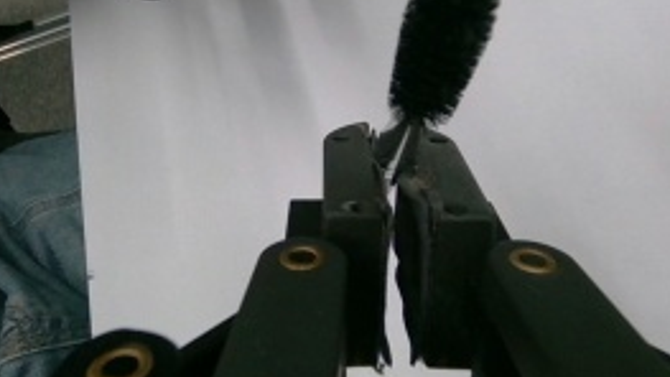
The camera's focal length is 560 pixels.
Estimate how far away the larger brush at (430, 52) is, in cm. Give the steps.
Actual span ~ 1.1 cm
Edge pixels: (399, 40), (472, 69)
Apparent span = sqrt((472 - 399)**2 + (69 - 40)**2) = 79 px
Distance = focal length * actual span / apparent span = 560 * 1.1 / 79 = 7.8 cm
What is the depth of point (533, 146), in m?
0.234
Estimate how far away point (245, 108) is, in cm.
27.5
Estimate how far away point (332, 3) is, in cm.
29.7
